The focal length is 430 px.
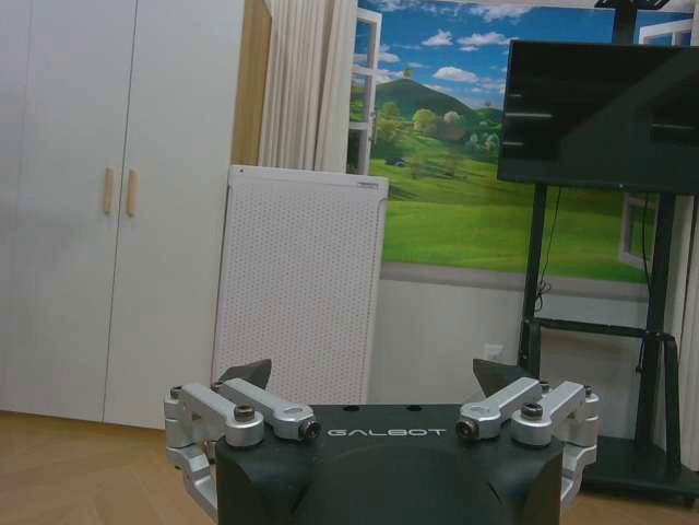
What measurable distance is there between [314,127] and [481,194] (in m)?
0.804

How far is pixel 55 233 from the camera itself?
1.582 m

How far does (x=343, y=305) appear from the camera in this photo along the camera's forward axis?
4.830 ft

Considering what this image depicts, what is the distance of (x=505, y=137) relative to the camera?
1.723 m

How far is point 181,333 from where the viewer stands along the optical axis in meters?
1.557

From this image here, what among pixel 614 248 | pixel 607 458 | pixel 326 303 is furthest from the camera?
pixel 614 248

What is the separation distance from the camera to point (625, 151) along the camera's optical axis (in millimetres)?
1698

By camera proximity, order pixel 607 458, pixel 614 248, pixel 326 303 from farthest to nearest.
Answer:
pixel 614 248, pixel 607 458, pixel 326 303

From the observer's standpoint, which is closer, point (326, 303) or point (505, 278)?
point (326, 303)

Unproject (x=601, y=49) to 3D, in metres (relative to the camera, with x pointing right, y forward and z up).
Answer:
(1.007, 1.700, 0.873)

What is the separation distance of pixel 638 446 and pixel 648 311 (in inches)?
22.59

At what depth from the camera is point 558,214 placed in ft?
6.317

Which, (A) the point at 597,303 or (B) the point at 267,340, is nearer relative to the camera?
(B) the point at 267,340

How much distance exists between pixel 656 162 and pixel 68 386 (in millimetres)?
2433

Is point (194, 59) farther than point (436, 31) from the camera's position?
No

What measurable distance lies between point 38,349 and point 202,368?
63.8 cm

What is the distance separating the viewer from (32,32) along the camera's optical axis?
61.41 inches

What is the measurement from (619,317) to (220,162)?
5.992 feet

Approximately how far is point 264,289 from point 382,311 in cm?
67.0

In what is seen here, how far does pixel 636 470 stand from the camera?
157.8 cm

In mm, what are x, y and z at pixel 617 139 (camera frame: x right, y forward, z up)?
(1072, 1699, 515)

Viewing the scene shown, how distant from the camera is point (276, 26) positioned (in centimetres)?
187.1

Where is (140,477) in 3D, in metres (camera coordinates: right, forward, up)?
(-0.665, 1.366, -0.666)
